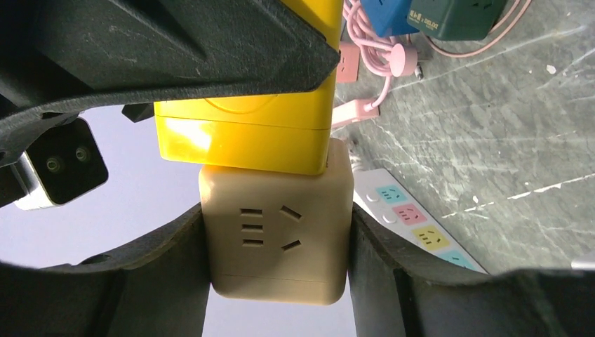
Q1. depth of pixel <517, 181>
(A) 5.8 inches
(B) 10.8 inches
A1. B

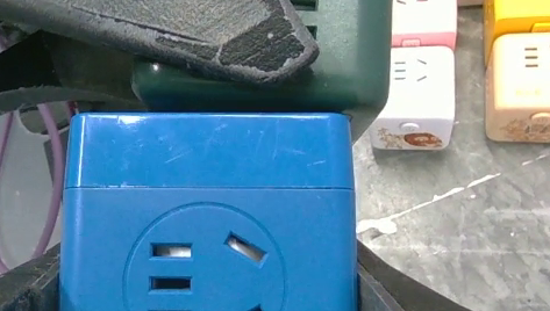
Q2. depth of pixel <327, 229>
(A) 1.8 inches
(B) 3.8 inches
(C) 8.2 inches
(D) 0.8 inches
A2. B

